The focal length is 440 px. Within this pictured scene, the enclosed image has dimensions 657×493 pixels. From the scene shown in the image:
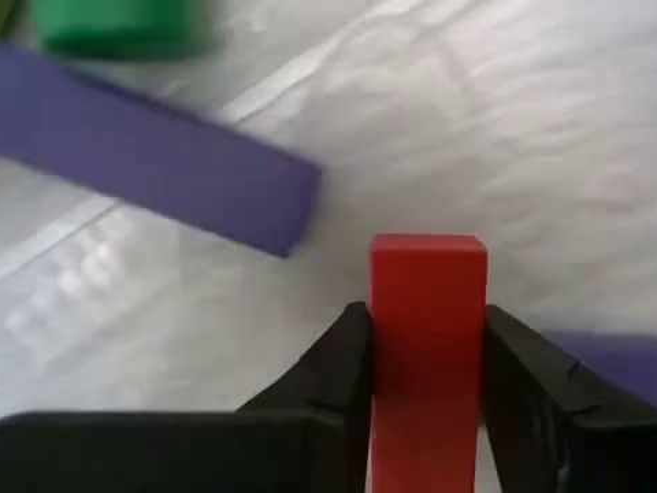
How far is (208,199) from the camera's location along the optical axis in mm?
106

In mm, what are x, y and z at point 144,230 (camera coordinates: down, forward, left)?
(-4, 124, 49)

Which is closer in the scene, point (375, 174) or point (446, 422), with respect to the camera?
point (446, 422)

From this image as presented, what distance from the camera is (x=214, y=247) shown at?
124 millimetres

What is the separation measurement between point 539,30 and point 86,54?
10.8 cm

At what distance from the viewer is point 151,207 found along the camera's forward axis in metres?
0.107

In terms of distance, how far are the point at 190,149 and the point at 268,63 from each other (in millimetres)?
30

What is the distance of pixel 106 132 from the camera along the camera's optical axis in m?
0.104

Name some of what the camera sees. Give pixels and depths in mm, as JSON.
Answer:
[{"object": "red block", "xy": [430, 344], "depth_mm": 88}, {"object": "purple block", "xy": [148, 165], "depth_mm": 105}, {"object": "white table", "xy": [585, 165], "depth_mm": 115}]

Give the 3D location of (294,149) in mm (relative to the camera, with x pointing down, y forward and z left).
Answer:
(-25, 117, 8)

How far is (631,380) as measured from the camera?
113 millimetres

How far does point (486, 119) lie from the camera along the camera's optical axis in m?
0.114

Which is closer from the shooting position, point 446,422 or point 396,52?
point 446,422

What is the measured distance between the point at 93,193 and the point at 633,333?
158 millimetres

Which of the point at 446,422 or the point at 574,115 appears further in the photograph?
the point at 574,115

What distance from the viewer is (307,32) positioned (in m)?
0.111

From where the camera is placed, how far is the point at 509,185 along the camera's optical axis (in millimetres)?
117

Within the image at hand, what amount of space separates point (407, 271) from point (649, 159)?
0.271 ft
